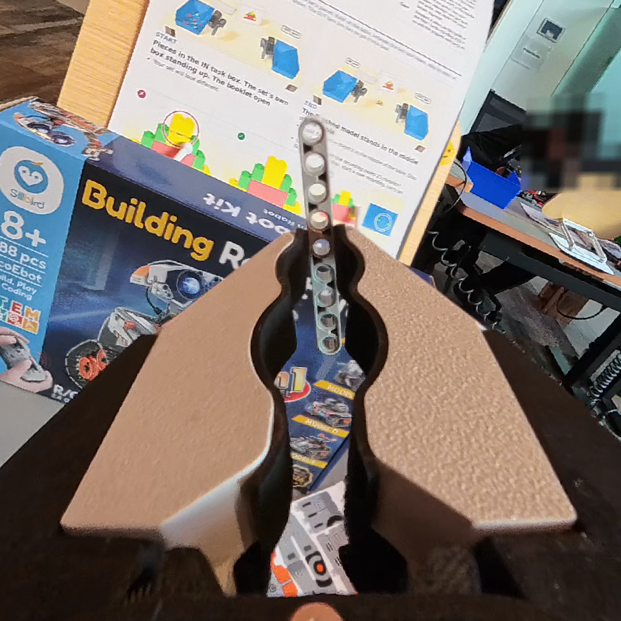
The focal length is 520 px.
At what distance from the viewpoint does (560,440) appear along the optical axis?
7.5cm

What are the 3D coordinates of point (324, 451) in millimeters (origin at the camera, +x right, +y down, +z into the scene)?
(14, 115, 449)

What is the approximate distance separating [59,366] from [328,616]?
16.64 inches

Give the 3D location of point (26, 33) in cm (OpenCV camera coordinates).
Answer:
(-179.7, -178.1, 324.7)

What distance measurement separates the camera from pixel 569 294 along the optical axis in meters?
3.13

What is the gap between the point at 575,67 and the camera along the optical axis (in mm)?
4115

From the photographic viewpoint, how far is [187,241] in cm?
35.0

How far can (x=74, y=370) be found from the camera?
0.43m

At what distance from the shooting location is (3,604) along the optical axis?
2.36 inches

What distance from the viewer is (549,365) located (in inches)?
103.93

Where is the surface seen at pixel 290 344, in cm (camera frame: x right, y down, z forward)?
(-0.4, 0.6, 11.2)

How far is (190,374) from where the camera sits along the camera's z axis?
0.287 feet

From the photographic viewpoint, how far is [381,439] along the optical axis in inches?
2.99
